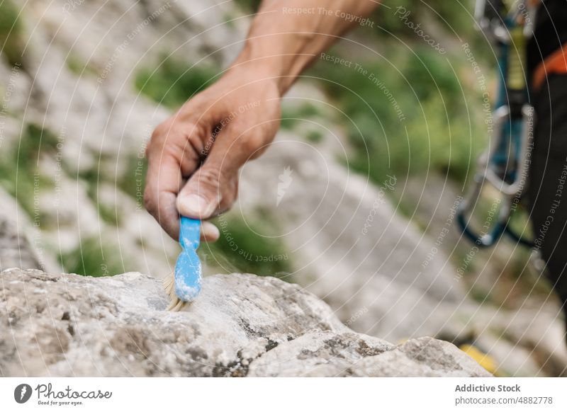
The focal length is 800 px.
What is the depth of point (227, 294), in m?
0.781
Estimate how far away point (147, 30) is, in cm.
109.8
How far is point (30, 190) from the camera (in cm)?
93.9
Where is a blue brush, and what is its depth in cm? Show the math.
Position in the image: (186, 266)
Edges: (178, 309), (193, 219)
Span in the image = sqrt((193 - 178)^2 + (309 - 219)^2) = 91 px
Physical span ≈ 8.5 cm
Distance = focal length * physical span / span in the image = 800 * 8.5 / 91 = 74.7 cm
